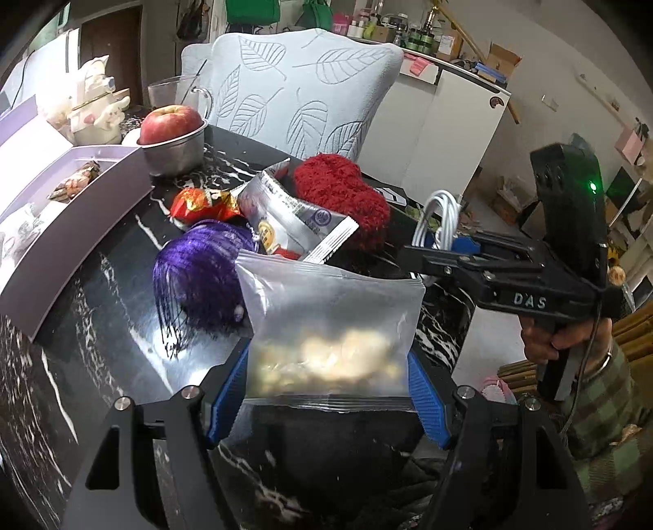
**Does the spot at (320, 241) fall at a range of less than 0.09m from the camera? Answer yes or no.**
no

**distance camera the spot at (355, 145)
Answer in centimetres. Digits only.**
36.7

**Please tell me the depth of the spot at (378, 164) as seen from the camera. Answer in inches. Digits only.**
59.6

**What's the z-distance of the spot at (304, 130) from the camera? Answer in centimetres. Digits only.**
38.8

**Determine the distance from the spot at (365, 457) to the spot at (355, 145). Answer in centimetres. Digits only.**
40.6

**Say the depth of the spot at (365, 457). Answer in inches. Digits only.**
4.5

